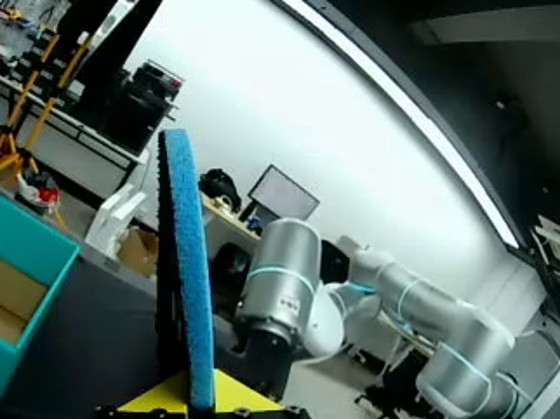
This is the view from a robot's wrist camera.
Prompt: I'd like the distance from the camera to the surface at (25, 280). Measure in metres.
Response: approx. 0.653 m

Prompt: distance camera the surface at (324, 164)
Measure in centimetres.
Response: approx. 351.1 cm

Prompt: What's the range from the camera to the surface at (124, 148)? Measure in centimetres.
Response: approx. 252.3 cm

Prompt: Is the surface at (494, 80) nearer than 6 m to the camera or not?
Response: yes

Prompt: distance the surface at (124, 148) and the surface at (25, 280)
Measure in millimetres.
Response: approx. 2055 mm

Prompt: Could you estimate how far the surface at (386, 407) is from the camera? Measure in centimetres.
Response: approx. 316.6 cm

